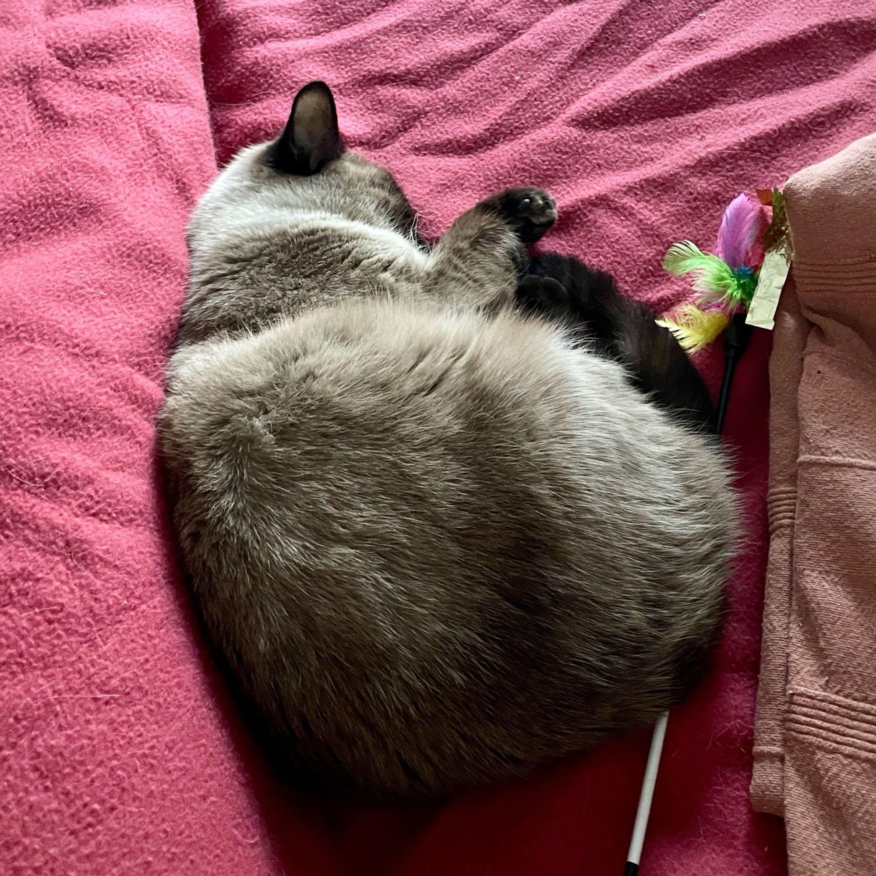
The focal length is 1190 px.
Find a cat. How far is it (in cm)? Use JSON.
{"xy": [421, 487], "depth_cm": 59.4}
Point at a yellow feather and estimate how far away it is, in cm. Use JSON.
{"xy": [694, 326], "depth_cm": 71.4}
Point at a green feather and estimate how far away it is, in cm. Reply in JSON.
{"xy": [703, 271], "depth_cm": 71.4}
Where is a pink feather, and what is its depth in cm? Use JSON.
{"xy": [742, 232], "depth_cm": 71.1}
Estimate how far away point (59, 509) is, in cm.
57.6
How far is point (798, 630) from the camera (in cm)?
60.7
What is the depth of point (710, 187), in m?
0.768
